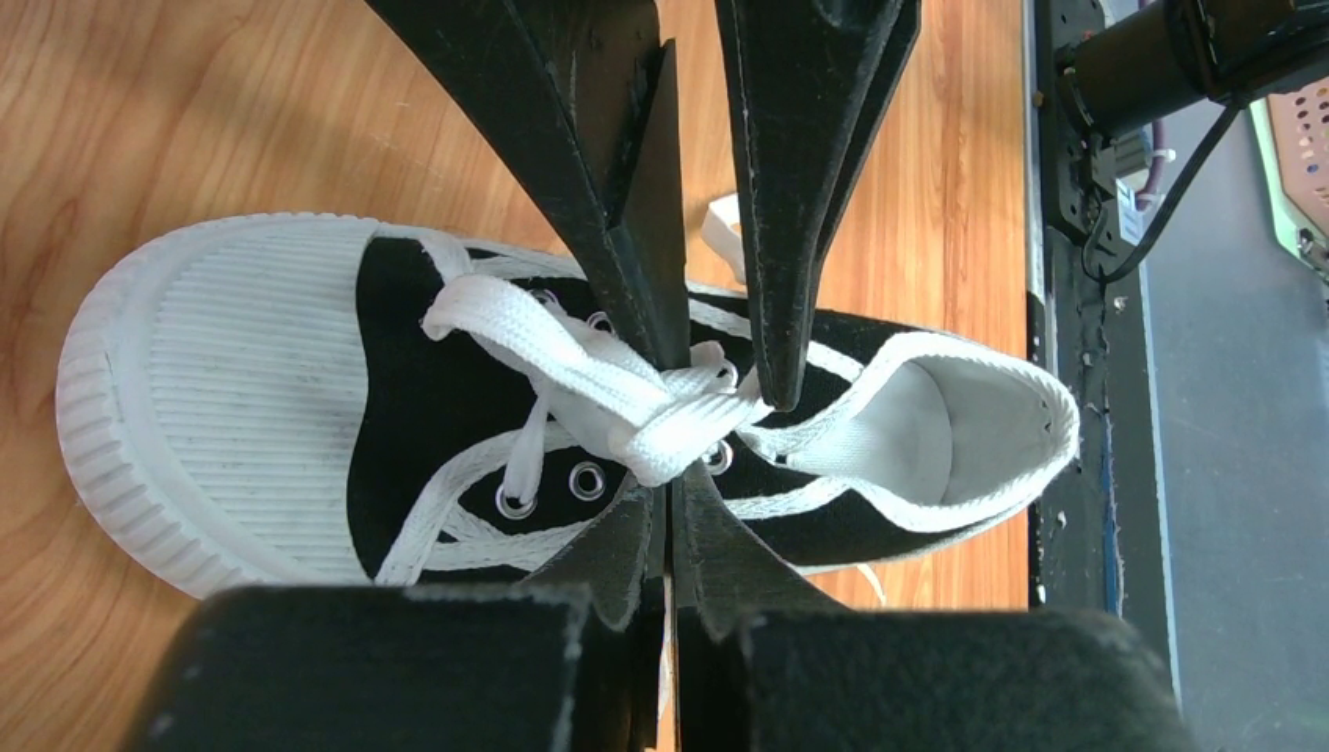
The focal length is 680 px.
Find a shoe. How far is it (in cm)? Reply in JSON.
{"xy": [311, 395], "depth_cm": 12.9}
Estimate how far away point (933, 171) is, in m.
0.333
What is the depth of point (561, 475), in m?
0.148
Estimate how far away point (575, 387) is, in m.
0.110
